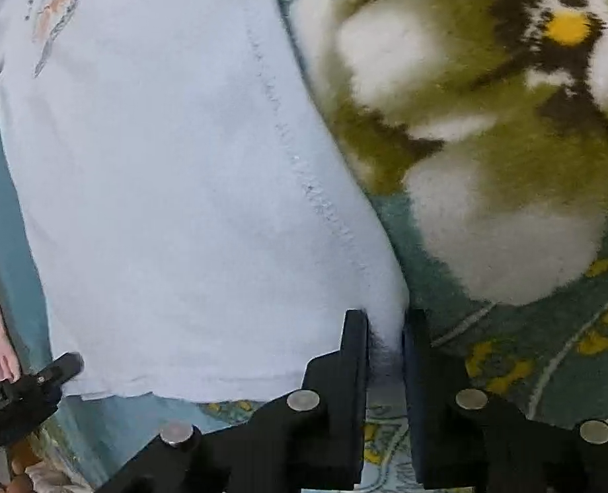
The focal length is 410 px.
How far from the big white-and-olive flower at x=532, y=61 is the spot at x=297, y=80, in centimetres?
Roughly 6.6 cm in a straight line.

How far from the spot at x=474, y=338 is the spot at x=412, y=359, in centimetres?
Roughly 2.3 cm in a straight line.

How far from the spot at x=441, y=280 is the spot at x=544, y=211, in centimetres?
Roughly 3.4 cm in a straight line.

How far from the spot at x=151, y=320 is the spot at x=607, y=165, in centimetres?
Roughly 18.7 cm in a straight line.

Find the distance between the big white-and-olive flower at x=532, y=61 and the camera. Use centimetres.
The depth is 7.7 cm.

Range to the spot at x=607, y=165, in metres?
Roughly 0.073 m.

